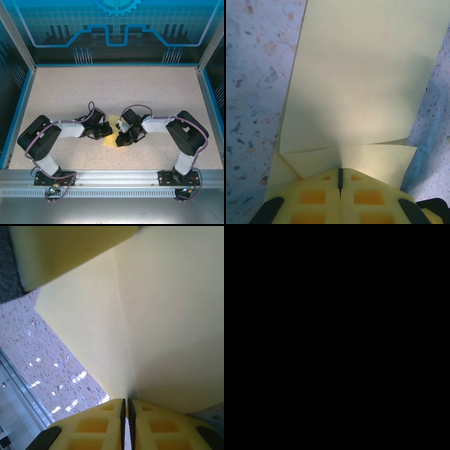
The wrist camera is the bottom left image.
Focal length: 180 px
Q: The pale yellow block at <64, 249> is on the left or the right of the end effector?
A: Left
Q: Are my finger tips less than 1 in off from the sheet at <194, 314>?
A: No
